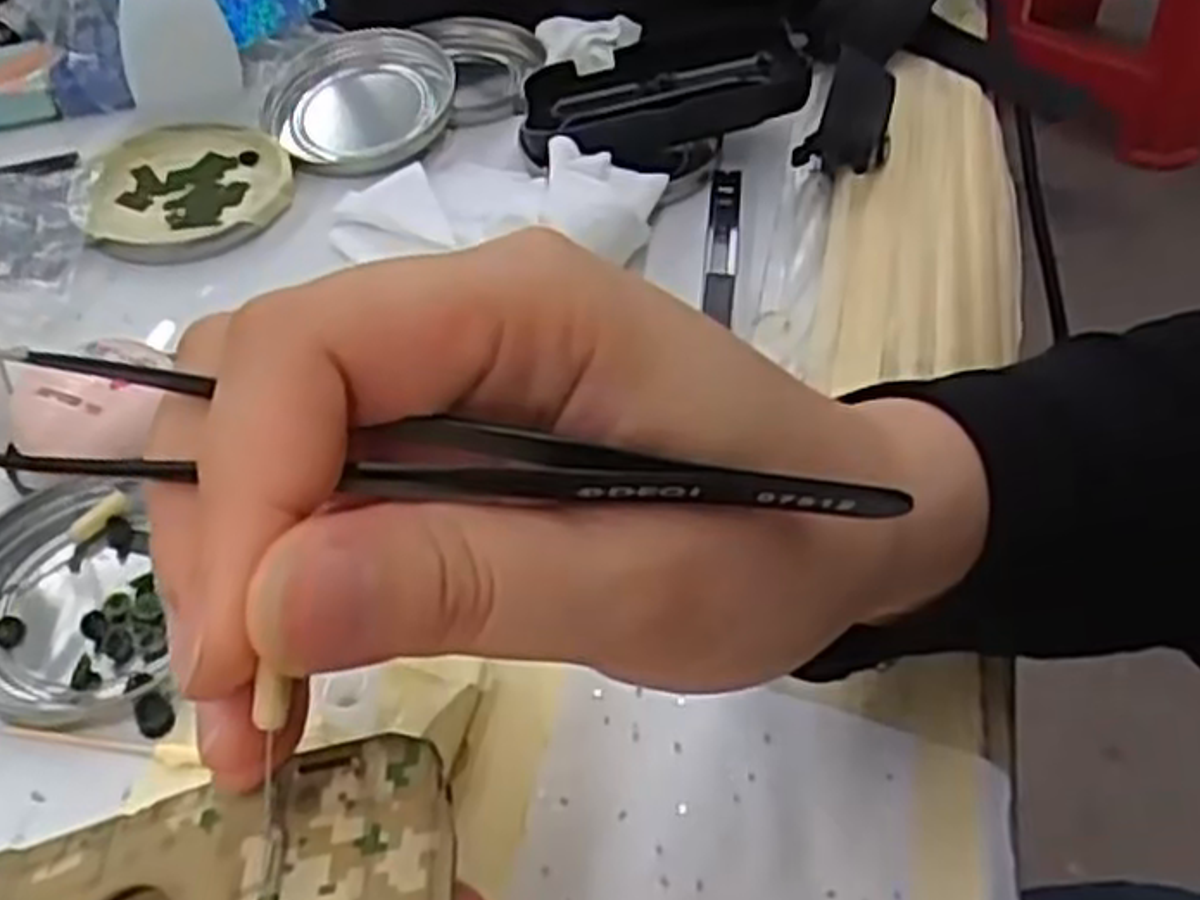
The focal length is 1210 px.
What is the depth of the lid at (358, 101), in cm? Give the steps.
Endpoints: (262, 104), (453, 104)
True size ≈ 7.8 cm
Apparent size = 453 − 262 = 191 px
Depth = focal length × true size / apparent size = 1210 × 7.8 / 191 = 49.4 cm
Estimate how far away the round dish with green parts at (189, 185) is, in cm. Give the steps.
Endpoints: (83, 193), (293, 193)
True size ≈ 8.0 cm
Apparent size = 293 − 83 = 210 px
Depth = focal length × true size / apparent size = 1210 × 8.0 / 210 = 46.1 cm
